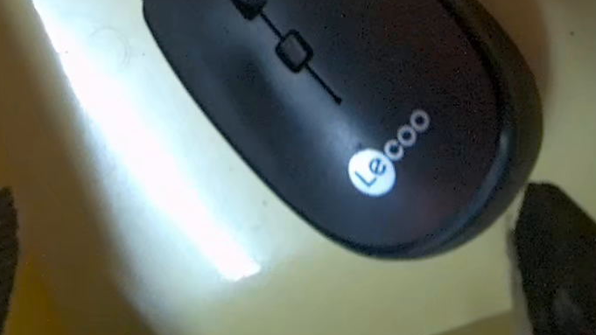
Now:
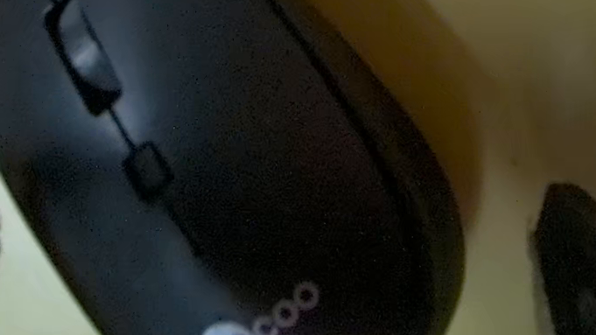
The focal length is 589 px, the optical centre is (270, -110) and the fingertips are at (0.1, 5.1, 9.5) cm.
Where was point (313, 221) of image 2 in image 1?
[417, 68]
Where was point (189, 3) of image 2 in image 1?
out of view
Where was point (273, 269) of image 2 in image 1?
[394, 106]
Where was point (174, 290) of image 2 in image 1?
[324, 132]
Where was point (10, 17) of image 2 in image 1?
out of view
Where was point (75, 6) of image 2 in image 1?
out of view
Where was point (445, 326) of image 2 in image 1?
[537, 150]
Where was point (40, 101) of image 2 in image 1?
[207, 19]
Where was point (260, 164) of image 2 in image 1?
[373, 33]
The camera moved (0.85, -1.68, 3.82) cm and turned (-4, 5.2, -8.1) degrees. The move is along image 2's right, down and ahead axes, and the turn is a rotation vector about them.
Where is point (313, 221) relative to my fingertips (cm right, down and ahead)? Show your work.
In image 1: (417, 68)
Lens distortion: small
With the camera's turn undone = (417, 68) rotated by (4, -5.2, 8.1) degrees = (337, 36)
Shift in y = 36 − 221 = -185 px
Pixels from centre = 36 − (-110) = 146 px
Depth = (focal length × move down − pixels from centre × move ahead) ÷ shift = (589 × (-1.68) − 146 × 3.82) ÷ (-185) = (-989.52 − 557.72) ÷ (-185) = -1547.24 ÷ (-185) = 8.4 cm
Right of the camera ≈ 0.6 cm
Down from the camera ≈ 4.4 cm
From the fingertips = (right, down, depth) − fingertips = (0.6, 4.4, 8.4) − (0.1, 5.1, 9.5) = (0.5, -0.7, -1.1) cm
Between the fingers? maybe
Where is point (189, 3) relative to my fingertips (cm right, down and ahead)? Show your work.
In image 1: out of view, so can't triangulate
Estimated depth ≈ 9.2 cm
Right of the camera ≈ -1.3 cm
Down from the camera ≈ 1.6 cm
From the fingertips = (right, down, depth) − fingertips = (-1.3, 1.6, 9.2) − (0.1, 5.1, 9.5) = (-1.4, -3.5, -0.3) cm
Between the fingers? no
